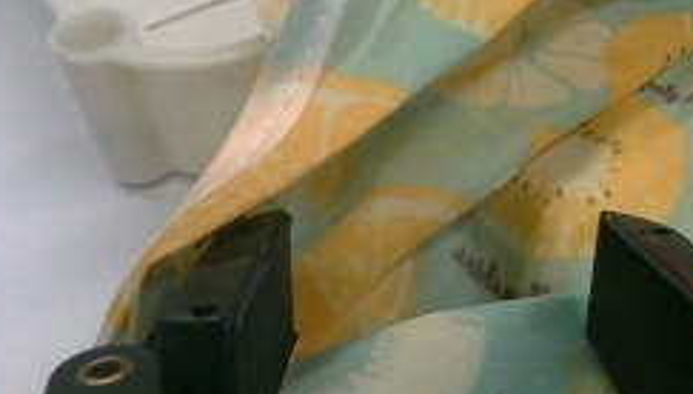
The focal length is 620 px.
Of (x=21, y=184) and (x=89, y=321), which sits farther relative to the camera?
(x=21, y=184)

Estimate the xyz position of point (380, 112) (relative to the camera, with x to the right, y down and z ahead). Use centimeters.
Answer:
(0.5, -1.2, 9.2)

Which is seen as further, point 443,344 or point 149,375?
point 443,344

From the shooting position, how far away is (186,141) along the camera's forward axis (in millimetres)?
136

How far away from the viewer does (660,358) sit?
0.076 meters

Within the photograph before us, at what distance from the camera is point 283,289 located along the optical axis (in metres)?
0.084

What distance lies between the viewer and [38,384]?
117 millimetres

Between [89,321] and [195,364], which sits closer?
[195,364]

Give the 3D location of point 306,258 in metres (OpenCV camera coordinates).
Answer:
(-0.006, 0.010, 0.100)

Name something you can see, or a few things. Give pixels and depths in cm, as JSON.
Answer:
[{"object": "fruit-print cloth", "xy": [574, 141], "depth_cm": 12.1}]

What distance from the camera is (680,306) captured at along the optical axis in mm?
71

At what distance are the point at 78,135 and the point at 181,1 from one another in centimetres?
5.9

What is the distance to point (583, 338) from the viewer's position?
0.302 feet

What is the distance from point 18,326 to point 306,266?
6.6cm

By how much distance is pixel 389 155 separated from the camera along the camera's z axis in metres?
0.108

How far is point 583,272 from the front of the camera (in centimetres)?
9.8

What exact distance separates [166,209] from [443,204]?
6.7cm

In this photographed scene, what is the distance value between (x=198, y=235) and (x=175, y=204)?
7.5 centimetres
